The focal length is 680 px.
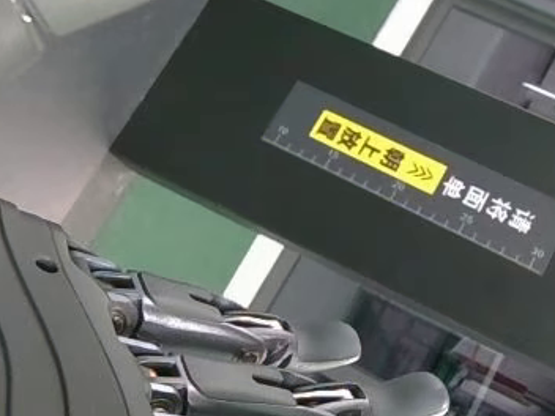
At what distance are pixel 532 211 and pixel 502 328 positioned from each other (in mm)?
74

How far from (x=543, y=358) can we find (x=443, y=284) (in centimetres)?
7.2

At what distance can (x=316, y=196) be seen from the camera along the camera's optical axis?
439 millimetres

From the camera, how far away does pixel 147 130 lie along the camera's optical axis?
0.490m

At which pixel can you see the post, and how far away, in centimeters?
[426,189], 41.8 centimeters

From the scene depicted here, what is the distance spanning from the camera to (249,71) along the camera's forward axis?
48.2 cm

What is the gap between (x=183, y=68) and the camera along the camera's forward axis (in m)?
0.497

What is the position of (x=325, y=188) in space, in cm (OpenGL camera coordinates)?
(3.2, 1.2, -43.8)

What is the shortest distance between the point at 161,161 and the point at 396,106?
0.161 metres

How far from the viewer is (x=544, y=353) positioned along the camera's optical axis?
36.8 centimetres

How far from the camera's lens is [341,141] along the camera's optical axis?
0.446 m

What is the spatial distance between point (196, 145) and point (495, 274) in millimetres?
216

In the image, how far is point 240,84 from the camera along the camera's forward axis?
18.91 inches

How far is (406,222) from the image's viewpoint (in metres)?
0.416

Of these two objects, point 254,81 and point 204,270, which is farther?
point 204,270

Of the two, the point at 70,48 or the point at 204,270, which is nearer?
the point at 70,48

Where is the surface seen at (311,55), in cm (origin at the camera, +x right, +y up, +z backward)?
(2.5, 10.4, -47.3)
